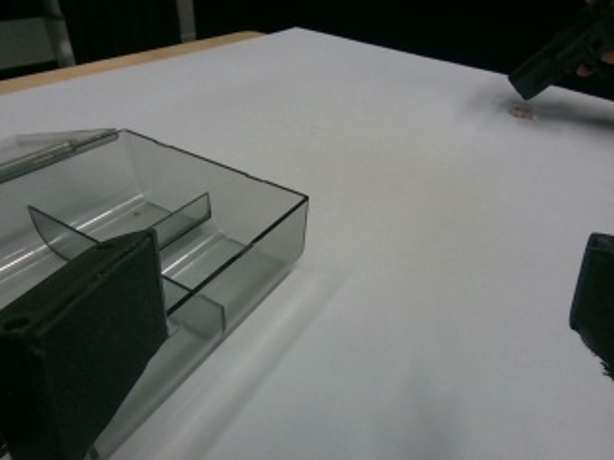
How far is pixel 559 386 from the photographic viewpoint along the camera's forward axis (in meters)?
0.169

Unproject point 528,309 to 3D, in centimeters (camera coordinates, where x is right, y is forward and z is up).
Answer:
(11.2, 20.4, -4.0)

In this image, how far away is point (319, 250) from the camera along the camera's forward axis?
9.12 inches

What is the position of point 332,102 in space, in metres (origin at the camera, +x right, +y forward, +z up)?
(0.027, 0.422, 0.130)

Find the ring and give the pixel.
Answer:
[524,112]

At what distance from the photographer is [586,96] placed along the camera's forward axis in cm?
50.5

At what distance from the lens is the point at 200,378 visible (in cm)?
16.4

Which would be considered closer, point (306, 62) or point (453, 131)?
point (453, 131)

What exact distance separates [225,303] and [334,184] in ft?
0.491

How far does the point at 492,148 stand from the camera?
0.359 m

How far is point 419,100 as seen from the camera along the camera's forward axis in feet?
1.454

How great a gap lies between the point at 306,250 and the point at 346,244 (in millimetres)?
24

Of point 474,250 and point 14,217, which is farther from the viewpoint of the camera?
point 474,250

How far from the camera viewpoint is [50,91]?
0.397 meters

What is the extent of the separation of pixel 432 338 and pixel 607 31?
0.360 meters

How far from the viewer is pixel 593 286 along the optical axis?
2.95 inches

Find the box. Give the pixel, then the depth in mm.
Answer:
(204, 261), 219 mm

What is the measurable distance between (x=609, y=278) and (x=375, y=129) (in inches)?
12.58

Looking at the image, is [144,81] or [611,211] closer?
[611,211]
